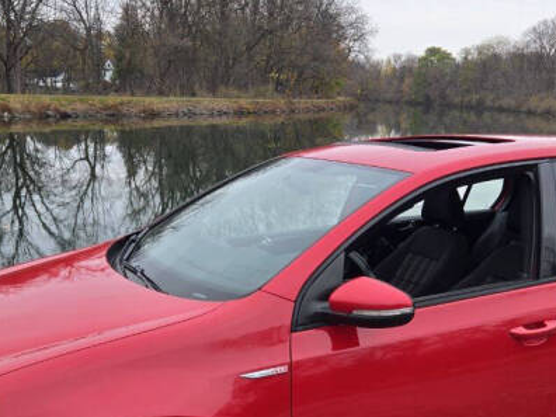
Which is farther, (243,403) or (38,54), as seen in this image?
(38,54)

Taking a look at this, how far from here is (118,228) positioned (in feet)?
42.5

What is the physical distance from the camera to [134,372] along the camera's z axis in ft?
7.01

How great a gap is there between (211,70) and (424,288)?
63.9 meters

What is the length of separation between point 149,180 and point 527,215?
16.7m

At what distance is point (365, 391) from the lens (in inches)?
94.7

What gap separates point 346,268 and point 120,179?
682 inches

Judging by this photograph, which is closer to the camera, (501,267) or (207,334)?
(207,334)

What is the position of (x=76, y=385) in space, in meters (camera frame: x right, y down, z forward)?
(-0.59, 0.52, 2.08)

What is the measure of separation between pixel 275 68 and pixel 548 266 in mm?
69629

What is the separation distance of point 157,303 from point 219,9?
6559 centimetres

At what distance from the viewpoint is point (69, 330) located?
2307 millimetres

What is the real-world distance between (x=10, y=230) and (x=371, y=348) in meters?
11.3

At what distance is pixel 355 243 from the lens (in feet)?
8.43

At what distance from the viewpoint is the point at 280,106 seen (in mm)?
64269

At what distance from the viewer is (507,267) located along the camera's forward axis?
285 centimetres

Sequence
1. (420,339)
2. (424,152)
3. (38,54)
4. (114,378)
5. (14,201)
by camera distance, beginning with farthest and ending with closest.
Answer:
1. (38,54)
2. (14,201)
3. (424,152)
4. (420,339)
5. (114,378)

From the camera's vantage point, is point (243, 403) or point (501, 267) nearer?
point (243, 403)

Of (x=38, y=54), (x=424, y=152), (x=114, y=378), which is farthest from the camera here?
(x=38, y=54)

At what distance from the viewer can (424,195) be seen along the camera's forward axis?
276 centimetres

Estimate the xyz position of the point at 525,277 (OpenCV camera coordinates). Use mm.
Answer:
(986, 274, 2791)

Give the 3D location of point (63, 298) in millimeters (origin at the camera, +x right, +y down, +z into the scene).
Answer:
(-787, 334, 2634)

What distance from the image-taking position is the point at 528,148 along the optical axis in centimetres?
298
